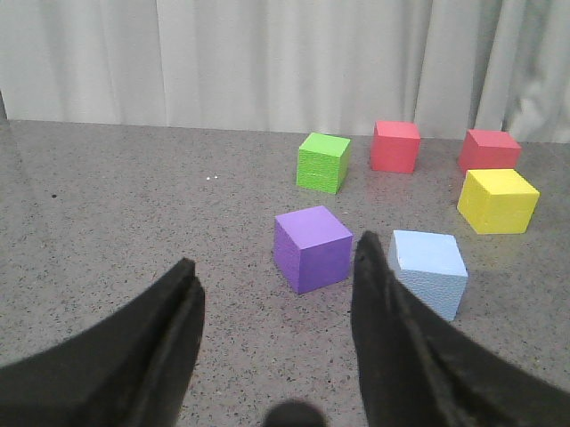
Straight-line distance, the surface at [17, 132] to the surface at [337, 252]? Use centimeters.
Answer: Measured point to point, the surface at [17, 132] and the surface at [337, 252] are 62.7 centimeters apart.
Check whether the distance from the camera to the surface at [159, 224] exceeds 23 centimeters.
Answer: yep
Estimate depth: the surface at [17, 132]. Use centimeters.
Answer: The range from the camera to the surface at [17, 132] is 75.7 centimeters.
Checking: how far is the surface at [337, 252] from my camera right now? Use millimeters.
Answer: Looking through the camera, the surface at [337, 252] is about 438 millimeters away.
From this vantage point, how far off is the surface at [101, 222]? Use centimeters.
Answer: Along the camera's viewing axis, the surface at [101, 222] is 54.1 centimeters out.
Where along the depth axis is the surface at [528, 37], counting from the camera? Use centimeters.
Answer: Seen from the camera, the surface at [528, 37] lies at a depth of 72.6 centimeters.
